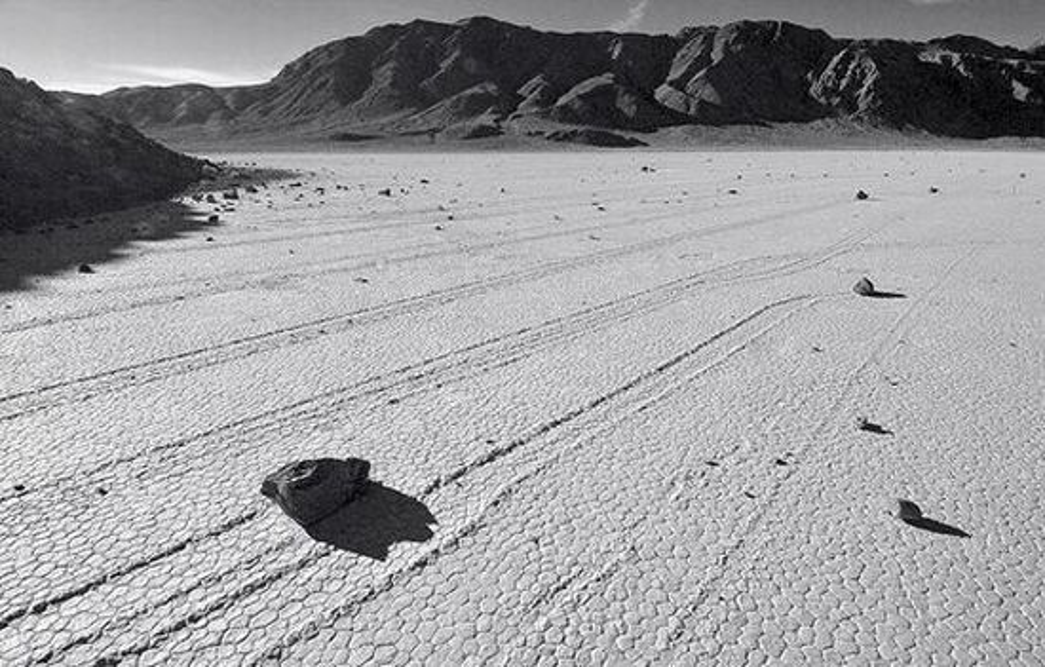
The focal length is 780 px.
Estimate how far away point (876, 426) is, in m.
6.11
